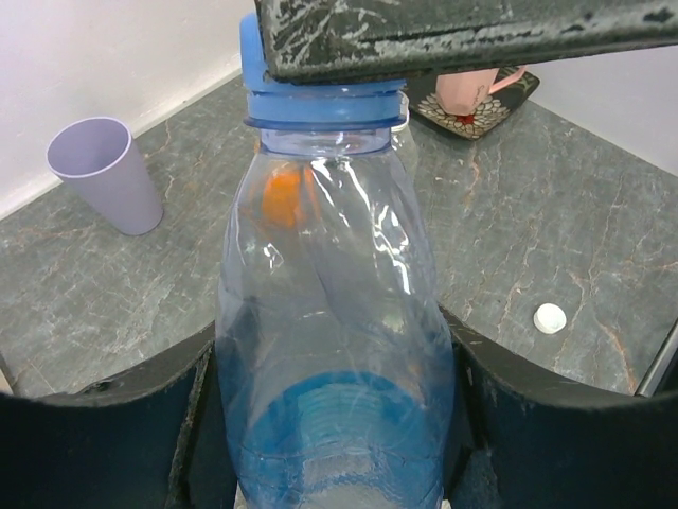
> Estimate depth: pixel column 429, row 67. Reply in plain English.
Its depth is about 6.2 centimeters.
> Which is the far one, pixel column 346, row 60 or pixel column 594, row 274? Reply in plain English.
Pixel column 594, row 274 sits farther back.
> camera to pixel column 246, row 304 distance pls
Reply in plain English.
Approximately 9.1 centimeters.
